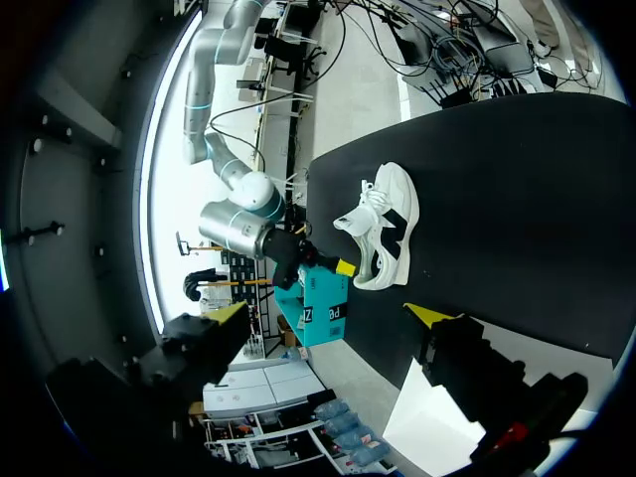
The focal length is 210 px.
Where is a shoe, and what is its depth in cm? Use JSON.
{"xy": [383, 221], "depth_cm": 42.1}
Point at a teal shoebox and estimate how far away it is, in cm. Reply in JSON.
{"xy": [312, 305], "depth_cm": 62.7}
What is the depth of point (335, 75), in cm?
215.1
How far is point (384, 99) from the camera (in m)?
1.47
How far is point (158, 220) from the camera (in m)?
2.58
